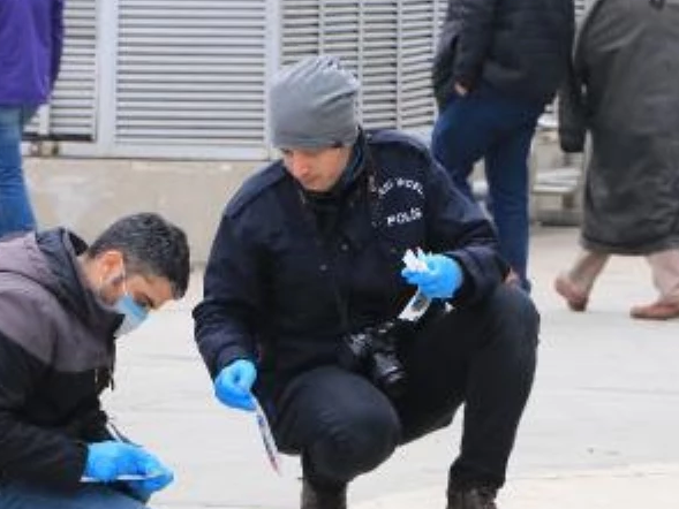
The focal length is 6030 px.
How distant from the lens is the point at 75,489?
44.7ft

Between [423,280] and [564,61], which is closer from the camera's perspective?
[423,280]

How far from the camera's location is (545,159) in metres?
33.9

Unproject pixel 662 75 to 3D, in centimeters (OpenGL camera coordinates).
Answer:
(133, 74, -2478)

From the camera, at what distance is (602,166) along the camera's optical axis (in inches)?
986

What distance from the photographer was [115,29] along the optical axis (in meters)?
28.6

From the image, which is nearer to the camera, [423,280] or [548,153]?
[423,280]

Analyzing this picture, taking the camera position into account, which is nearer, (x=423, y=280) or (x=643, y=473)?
(x=423, y=280)

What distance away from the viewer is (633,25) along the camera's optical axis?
81.2 ft

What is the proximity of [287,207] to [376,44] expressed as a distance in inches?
618

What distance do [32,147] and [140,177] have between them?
2.47 feet

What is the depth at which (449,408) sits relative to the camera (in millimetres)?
14571

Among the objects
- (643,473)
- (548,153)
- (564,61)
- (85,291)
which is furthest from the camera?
(548,153)

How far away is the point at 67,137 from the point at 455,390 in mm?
14455

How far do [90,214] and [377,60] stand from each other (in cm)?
201

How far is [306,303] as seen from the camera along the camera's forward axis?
560 inches

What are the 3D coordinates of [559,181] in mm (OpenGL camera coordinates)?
(1195, 397, -32713)

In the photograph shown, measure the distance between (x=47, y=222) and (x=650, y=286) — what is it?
2895 mm

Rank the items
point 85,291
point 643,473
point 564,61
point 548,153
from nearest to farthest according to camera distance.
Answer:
point 85,291, point 643,473, point 564,61, point 548,153

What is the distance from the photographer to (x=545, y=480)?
16841 mm

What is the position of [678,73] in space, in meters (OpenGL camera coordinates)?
(1.40, 0.75, -24.85)

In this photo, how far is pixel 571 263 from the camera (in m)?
29.7

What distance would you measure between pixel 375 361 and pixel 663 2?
1071 cm
